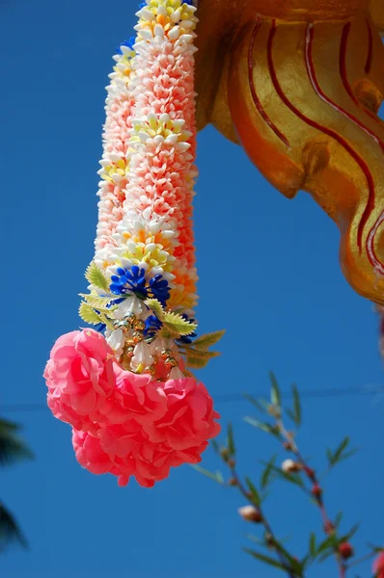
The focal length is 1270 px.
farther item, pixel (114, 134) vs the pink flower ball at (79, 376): Pixel (114, 134).
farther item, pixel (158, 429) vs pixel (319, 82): Pixel (319, 82).
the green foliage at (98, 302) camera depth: 84cm.
